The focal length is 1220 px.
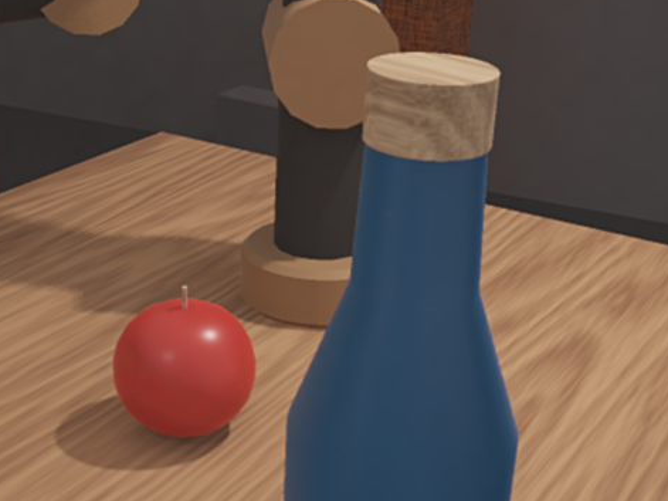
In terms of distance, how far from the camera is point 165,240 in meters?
0.793

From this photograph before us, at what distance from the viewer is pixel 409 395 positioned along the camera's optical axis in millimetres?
286

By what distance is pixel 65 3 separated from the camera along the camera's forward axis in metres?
0.744

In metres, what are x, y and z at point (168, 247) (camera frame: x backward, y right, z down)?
(-0.782, -0.106, -0.002)

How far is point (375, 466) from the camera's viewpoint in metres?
0.288

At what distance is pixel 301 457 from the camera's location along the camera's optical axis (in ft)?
0.986

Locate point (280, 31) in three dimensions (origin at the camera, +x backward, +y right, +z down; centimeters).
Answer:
(-62.2, -2.7, -11.0)

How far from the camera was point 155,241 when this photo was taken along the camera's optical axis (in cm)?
79.0

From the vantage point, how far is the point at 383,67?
0.912ft

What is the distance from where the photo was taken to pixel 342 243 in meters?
0.684

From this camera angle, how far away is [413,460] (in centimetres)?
28.7

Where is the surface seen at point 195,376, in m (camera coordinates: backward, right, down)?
(-0.534, -0.061, 0.055)
